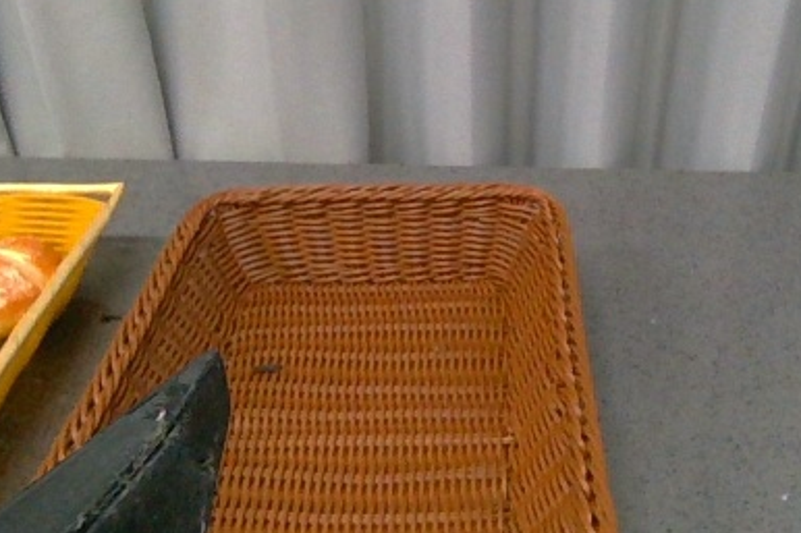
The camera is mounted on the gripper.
The side offset from the fingertips to the basket @ column 411, row 519 works out to 4.4 centimeters left.
For the fingertips to be even with the basket @ column 411, row 519, the arm must advance 19.1 centimeters.
Relative to where the jaws point in the wrist view, the basket @ column 411, row 519 is 27.2 centimeters down.
